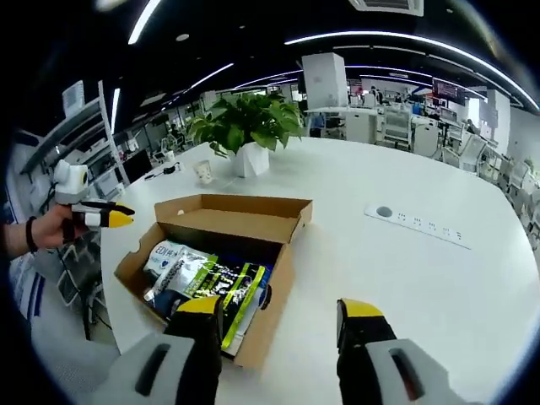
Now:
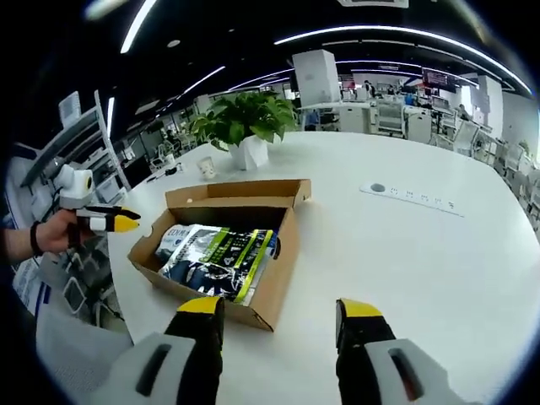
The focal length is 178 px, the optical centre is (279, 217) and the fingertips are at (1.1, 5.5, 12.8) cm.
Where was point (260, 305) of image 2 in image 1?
[245, 359]
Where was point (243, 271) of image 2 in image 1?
[230, 313]
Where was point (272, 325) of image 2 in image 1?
[258, 376]
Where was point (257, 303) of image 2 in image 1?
[243, 356]
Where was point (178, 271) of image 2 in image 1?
[163, 300]
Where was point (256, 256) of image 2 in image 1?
[245, 298]
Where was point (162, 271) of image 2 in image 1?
[147, 297]
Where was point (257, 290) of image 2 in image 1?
[244, 340]
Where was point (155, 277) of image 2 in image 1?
[141, 300]
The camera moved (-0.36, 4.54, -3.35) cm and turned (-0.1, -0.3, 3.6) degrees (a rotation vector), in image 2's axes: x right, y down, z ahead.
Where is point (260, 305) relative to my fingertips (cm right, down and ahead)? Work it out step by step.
In image 1: (245, 359)
Lens distortion: too large to triangulate
Depth by eye: about 16.2 cm
Right of the camera: about -1.9 cm
Down from the camera: about 8.8 cm
Offset = (right, down, depth) - fingertips = (-1.9, 8.8, 16.2) - (1.1, 5.5, 12.8) = (-3.0, 3.3, 3.4) cm
Between the fingers? no
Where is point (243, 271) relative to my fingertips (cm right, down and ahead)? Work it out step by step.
In image 1: (230, 313)
Lens distortion: too large to triangulate
Depth by eye: about 20.7 cm
Right of the camera: about -4.4 cm
Down from the camera: about 6.6 cm
Offset = (right, down, depth) - fingertips = (-4.4, 6.6, 20.7) - (1.1, 5.5, 12.8) = (-5.5, 1.1, 7.9) cm
Between the fingers? no
